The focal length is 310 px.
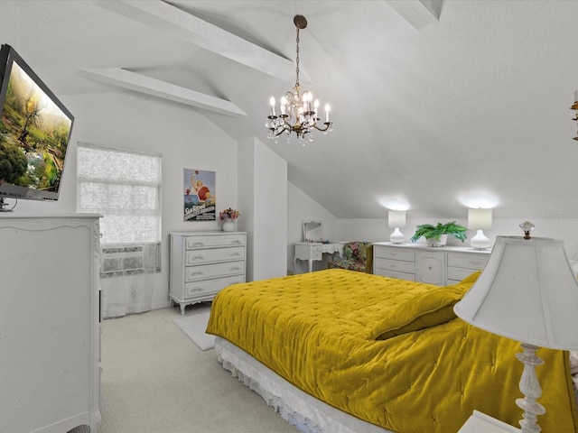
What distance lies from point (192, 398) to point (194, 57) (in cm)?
351

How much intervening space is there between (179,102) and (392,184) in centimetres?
329

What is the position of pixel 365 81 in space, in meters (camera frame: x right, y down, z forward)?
(0.77, -1.36, 3.11)

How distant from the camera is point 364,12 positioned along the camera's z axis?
245 cm

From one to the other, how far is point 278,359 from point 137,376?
4.42 ft

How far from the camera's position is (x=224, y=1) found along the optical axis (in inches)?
97.8

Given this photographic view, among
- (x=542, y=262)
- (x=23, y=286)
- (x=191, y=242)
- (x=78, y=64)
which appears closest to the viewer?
(x=542, y=262)

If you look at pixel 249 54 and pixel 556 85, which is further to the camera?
pixel 249 54

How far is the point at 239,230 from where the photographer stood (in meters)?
5.07

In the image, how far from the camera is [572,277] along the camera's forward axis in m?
0.75

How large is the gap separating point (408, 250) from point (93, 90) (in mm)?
4714

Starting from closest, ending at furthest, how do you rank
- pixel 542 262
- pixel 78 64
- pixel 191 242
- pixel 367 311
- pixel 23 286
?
1. pixel 542 262
2. pixel 23 286
3. pixel 367 311
4. pixel 78 64
5. pixel 191 242

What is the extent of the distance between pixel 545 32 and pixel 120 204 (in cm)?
453

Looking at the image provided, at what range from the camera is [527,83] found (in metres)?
2.46

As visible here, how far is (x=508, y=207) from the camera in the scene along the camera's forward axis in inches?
154

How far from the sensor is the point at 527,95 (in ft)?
8.34

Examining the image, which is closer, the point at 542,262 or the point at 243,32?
the point at 542,262

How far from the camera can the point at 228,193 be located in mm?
5105

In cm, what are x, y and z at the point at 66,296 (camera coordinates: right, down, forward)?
(-118, 42, 164)

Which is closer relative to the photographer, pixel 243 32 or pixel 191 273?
pixel 243 32

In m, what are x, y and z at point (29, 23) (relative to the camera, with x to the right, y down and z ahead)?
(-1.64, -1.22, 1.96)

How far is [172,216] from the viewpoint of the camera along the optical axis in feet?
14.9

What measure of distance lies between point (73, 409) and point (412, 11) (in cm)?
324
